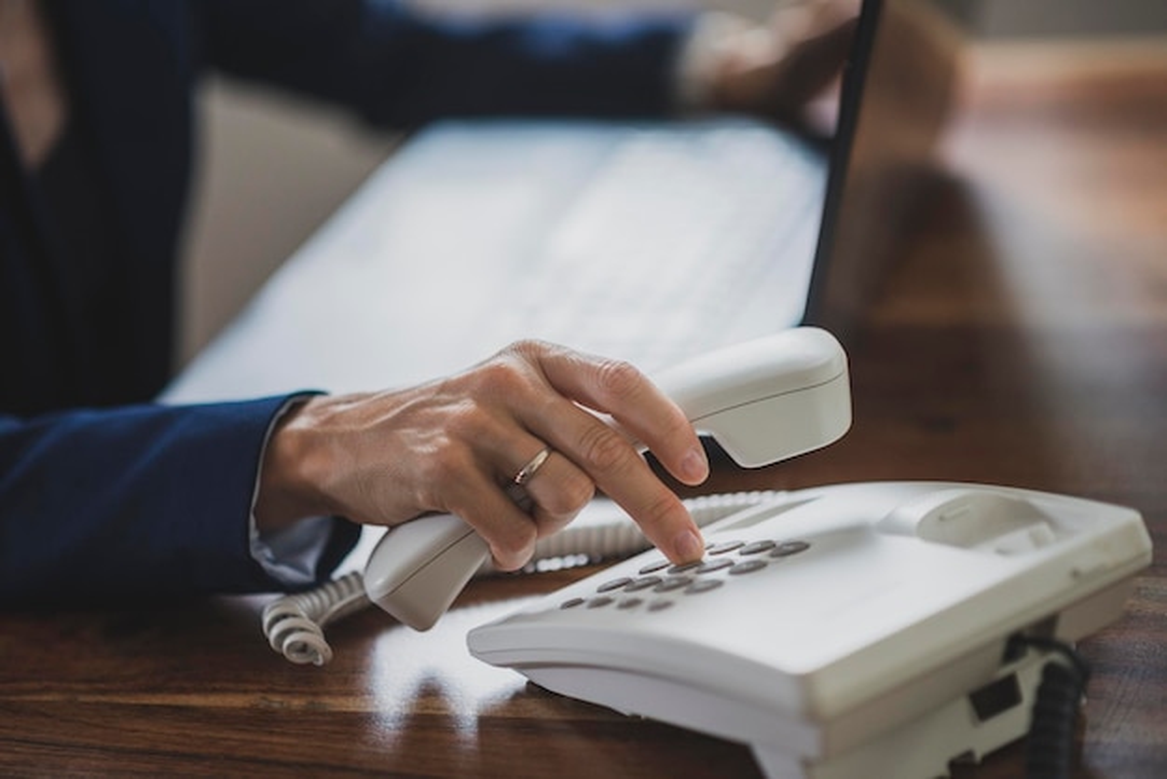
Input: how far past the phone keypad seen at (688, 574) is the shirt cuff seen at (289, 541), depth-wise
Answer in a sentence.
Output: The range offset of the shirt cuff seen at (289, 541) beyond the phone keypad seen at (688, 574) is 0.135 m.
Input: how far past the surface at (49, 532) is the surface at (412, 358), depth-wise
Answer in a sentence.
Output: The range offset of the surface at (412, 358) beyond the surface at (49, 532) is 0.205 m.
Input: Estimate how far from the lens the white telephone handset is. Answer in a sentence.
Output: Relative to the camera, the white telephone handset sits at a depth of 0.825 m.
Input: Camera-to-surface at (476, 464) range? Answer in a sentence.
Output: The surface at (476, 464) appears at a camera distance of 0.835 m.
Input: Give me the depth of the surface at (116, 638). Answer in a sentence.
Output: The depth at the surface at (116, 638) is 0.903 m.
